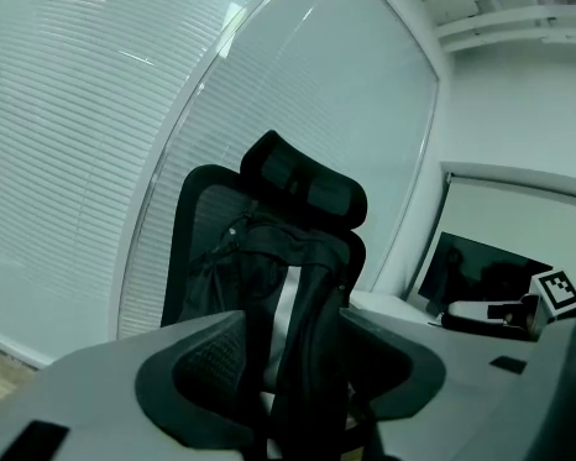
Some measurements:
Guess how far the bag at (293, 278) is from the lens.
32.9 centimetres.
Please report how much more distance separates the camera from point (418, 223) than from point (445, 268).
30.3 centimetres.
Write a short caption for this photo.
Office chair by glass partitions
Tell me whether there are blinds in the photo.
Yes, there are blinds behind the glass panels.
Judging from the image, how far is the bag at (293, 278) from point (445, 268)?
95.2 centimetres.
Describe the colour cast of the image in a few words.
Cool, greenish tint
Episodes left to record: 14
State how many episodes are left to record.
There are 14 episodes left to record.
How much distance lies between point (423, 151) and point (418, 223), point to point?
47.3 centimetres.
